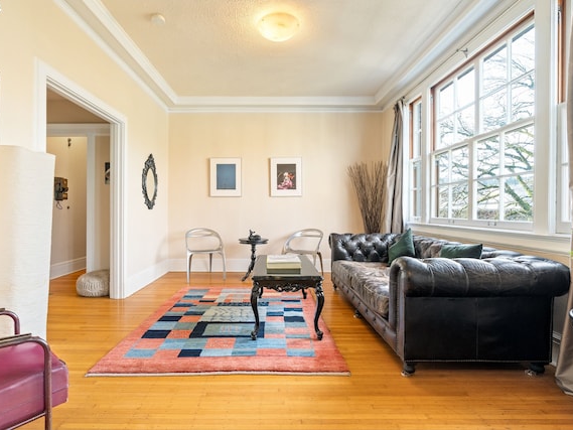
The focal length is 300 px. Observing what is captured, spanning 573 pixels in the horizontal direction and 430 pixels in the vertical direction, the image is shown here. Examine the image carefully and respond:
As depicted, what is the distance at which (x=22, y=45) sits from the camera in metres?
2.11

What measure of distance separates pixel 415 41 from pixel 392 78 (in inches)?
36.9

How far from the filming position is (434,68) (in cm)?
374

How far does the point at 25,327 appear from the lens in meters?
1.76

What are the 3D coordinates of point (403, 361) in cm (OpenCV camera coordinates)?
(76, 96, 201)

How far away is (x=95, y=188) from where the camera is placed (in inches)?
178

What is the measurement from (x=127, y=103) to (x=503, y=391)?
14.9ft

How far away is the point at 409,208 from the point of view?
14.8 feet

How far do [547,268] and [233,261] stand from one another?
167 inches

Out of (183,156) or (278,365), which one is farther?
(183,156)

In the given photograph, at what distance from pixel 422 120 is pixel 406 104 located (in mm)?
603

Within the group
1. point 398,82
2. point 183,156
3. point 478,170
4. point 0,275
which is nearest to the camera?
point 0,275

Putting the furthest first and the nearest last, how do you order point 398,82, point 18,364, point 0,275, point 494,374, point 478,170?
point 398,82 → point 478,170 → point 494,374 → point 0,275 → point 18,364

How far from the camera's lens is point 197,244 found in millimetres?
5280

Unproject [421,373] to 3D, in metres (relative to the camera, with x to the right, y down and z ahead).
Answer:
(0.90, 1.06, 2.05)

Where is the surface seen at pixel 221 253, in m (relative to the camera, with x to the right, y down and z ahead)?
(-1.05, 0.61, 4.79)

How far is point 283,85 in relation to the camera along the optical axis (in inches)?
181

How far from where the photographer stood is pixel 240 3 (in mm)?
2744

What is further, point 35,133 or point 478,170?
point 478,170

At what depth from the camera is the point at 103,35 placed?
3.04 m

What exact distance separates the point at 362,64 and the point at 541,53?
2070 mm

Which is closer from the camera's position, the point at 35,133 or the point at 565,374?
the point at 565,374

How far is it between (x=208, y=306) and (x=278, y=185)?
2.60 m
